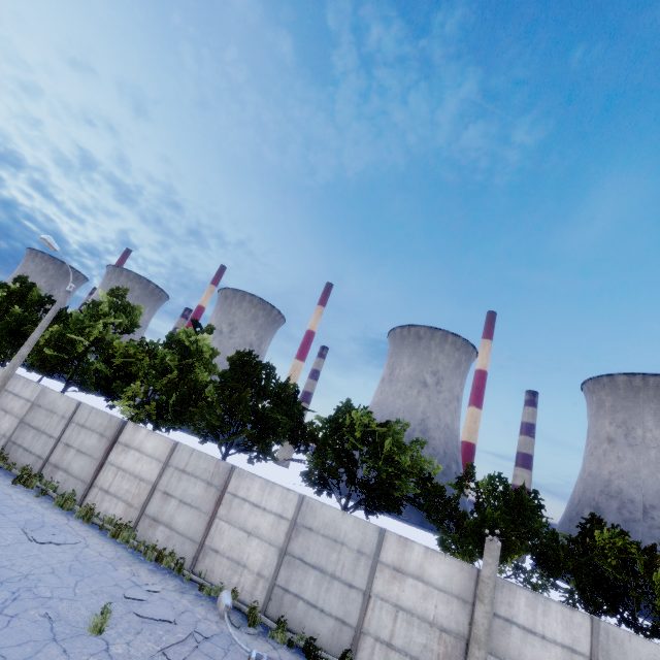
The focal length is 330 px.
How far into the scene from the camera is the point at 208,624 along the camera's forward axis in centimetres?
923

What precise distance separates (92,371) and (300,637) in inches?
796

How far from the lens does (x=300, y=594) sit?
10.7m

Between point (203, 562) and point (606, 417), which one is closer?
point (203, 562)

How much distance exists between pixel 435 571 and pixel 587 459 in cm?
8721

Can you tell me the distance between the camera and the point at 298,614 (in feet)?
34.4

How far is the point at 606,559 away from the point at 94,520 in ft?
62.1

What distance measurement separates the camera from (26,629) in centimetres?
679

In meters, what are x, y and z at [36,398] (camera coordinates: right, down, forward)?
(-14.99, 3.50, 16.86)

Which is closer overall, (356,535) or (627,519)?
(356,535)

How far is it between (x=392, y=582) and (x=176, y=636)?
6.13 m

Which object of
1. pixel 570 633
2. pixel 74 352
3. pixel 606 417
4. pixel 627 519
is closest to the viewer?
pixel 570 633

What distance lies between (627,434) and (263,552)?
87.1 m

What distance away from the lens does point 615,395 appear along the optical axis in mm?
73500

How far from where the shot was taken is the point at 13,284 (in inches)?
1113

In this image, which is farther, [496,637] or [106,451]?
[106,451]

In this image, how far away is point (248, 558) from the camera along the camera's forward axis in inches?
453

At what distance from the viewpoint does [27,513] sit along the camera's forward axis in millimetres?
11711

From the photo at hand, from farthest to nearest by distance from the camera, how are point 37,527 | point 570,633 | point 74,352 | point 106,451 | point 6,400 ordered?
point 74,352 → point 6,400 → point 106,451 → point 37,527 → point 570,633

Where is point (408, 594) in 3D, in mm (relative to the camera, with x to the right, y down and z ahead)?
(2409, 8078, 10078)

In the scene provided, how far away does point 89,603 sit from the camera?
814 centimetres

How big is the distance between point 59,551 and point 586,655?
49.8 ft

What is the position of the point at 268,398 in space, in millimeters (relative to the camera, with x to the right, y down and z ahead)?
(-3533, 3948, 19000)
